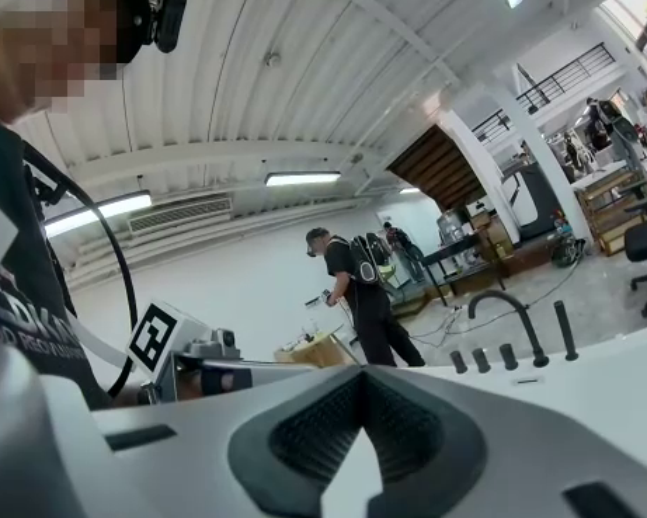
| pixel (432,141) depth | 3.15 metres |
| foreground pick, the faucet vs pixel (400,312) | the faucet |
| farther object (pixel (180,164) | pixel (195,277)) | pixel (195,277) |
